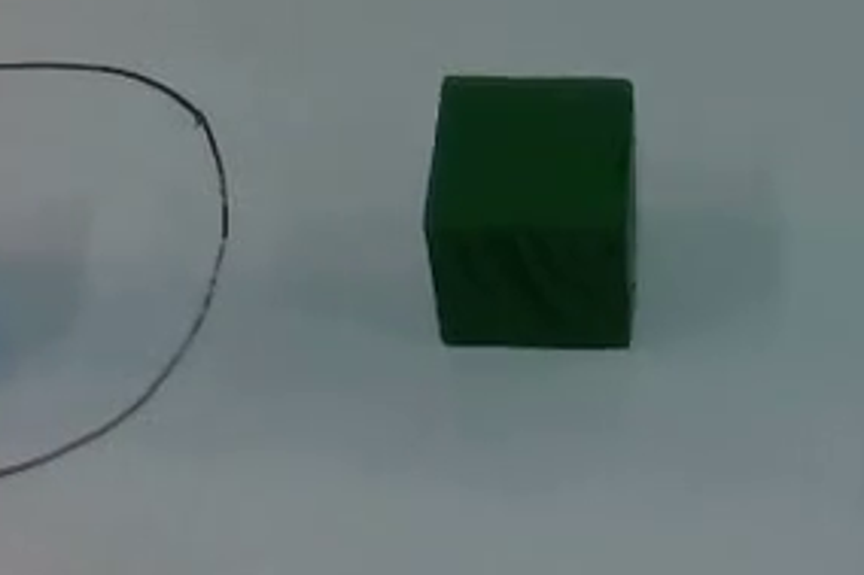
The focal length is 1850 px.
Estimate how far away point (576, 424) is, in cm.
46.2
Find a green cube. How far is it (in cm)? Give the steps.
Pixel: (527, 217)
Edges: (530, 80), (530, 345)
Size in the image = 345 - 80 = 265 px
Real size ~ 6.7 cm
Depth = focal length * real size / size in the image = 1850 * 6.7 / 265 = 46.8 cm
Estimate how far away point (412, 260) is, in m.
0.499
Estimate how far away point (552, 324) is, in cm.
46.8
